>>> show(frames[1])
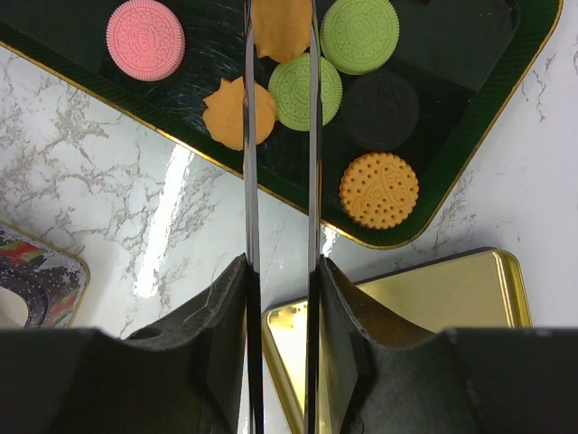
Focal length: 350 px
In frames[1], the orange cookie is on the right.
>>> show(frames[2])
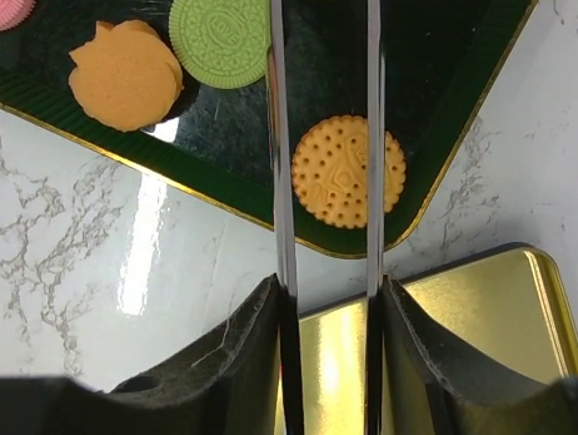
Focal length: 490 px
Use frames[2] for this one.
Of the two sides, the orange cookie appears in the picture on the left.
